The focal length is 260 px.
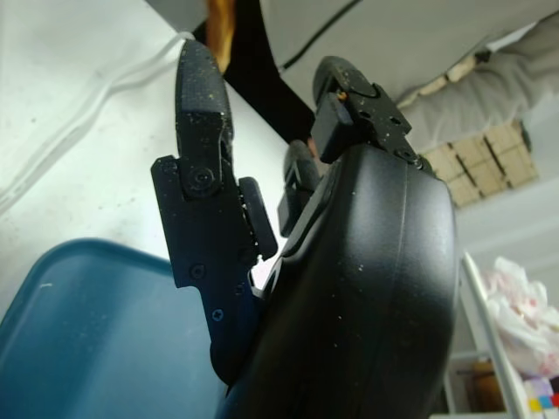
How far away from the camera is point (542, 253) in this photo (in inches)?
107.06

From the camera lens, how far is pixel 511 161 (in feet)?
8.590

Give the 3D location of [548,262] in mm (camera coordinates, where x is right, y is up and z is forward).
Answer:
(2945, -607, 2681)

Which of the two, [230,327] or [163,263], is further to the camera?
[163,263]

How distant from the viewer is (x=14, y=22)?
226 millimetres

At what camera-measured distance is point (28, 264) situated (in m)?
0.161

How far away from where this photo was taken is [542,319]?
1117 millimetres

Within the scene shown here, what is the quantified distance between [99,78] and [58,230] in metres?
0.167

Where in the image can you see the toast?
(219, 26)

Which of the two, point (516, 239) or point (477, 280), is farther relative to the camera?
point (516, 239)

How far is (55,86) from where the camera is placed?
0.744 ft

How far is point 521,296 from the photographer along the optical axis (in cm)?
123.5

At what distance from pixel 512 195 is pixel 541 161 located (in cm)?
43.8

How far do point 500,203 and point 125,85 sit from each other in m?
3.811

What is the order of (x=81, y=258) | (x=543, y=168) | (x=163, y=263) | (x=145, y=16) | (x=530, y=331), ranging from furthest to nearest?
1. (x=543, y=168)
2. (x=530, y=331)
3. (x=145, y=16)
4. (x=163, y=263)
5. (x=81, y=258)

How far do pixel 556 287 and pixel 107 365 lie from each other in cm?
401.8

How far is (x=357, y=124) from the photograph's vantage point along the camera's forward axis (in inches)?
3.82

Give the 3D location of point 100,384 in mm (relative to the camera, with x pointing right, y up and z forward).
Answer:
(-103, -109, 157)
